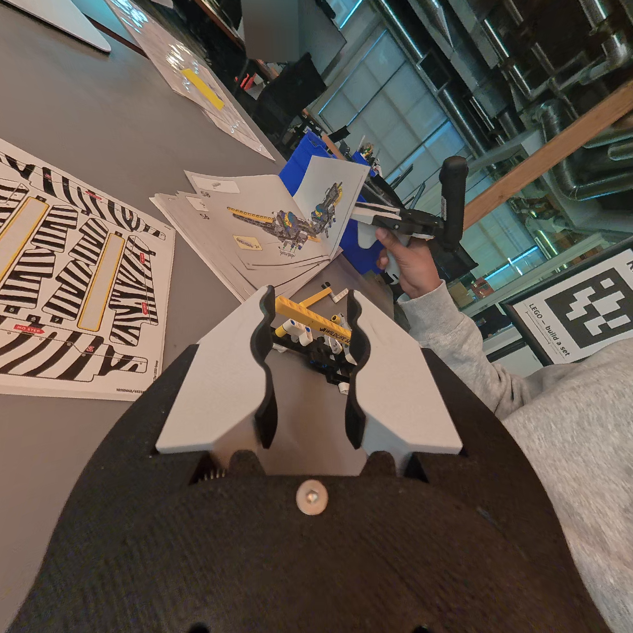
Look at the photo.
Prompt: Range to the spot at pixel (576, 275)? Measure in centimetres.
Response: 68.2 cm

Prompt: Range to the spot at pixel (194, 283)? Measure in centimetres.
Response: 19.4 cm

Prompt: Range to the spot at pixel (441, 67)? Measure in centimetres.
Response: 493.8 cm

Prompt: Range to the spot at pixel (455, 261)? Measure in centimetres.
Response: 231.3 cm

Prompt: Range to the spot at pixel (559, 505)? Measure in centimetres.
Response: 22.1 cm

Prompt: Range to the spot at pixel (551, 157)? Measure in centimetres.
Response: 228.0 cm

